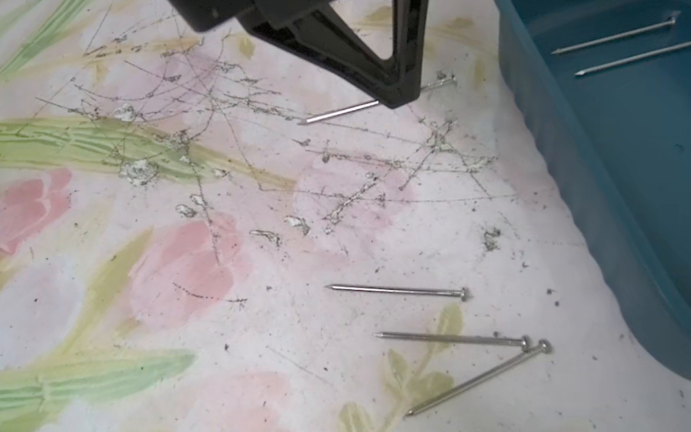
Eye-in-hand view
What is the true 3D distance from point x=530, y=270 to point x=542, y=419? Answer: ~6.8 cm.
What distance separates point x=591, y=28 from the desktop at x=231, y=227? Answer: ~25.9 cm.
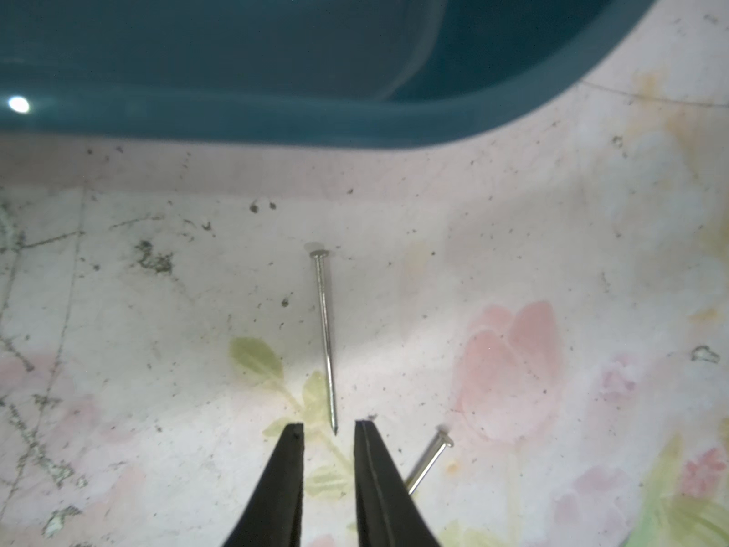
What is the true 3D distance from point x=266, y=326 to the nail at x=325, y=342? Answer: ~2.4 cm.
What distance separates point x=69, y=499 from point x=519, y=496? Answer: ~20.1 cm.
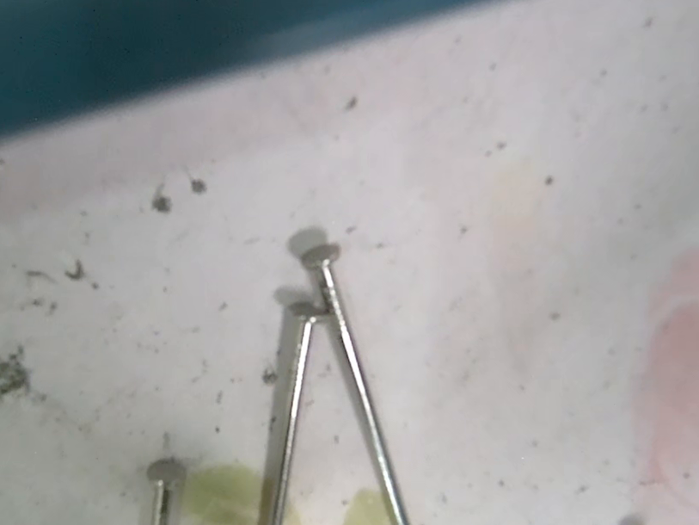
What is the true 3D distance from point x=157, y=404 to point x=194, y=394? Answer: ~0.7 cm.
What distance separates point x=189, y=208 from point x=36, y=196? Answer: ~2.4 cm.
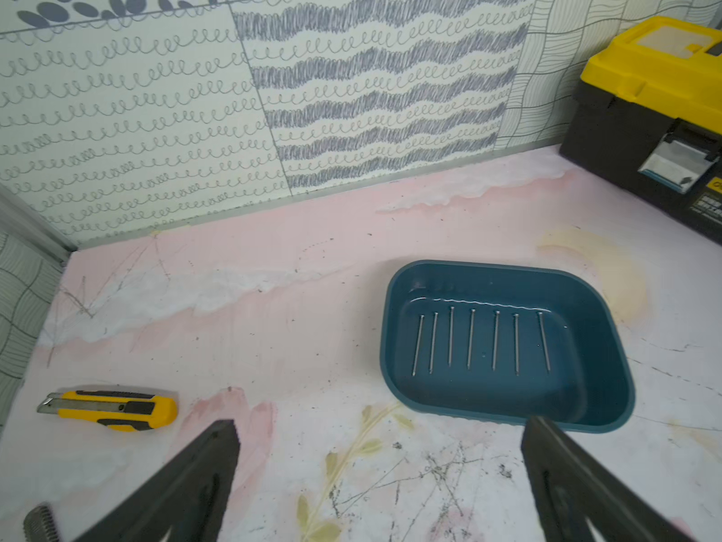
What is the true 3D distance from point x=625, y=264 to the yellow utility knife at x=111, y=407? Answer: ~68.3 cm.
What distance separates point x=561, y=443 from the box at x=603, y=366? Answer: ~34.2 cm.
